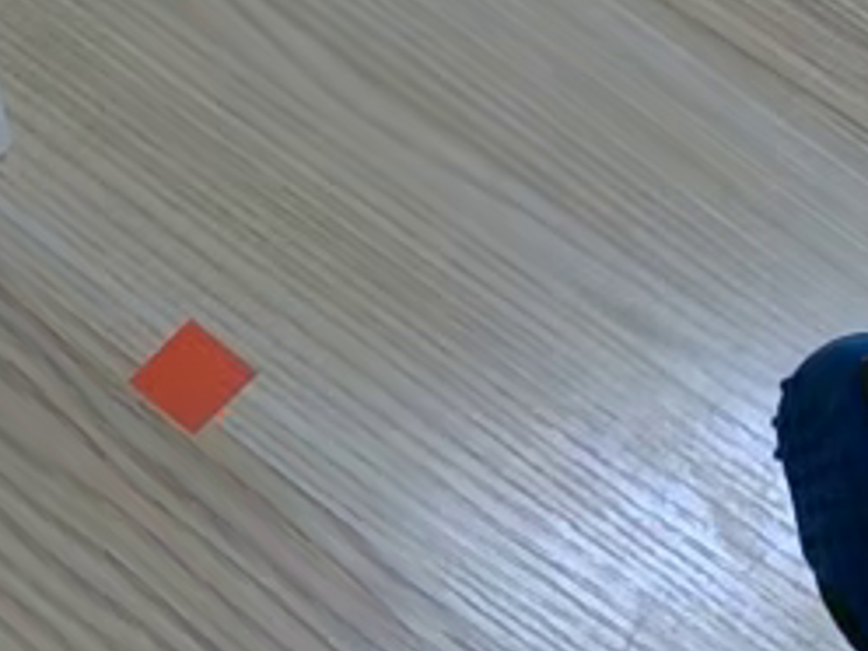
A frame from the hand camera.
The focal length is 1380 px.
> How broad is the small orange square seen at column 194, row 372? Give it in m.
I'd say 0.019 m.
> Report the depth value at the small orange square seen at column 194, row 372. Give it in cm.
About 29.8 cm.
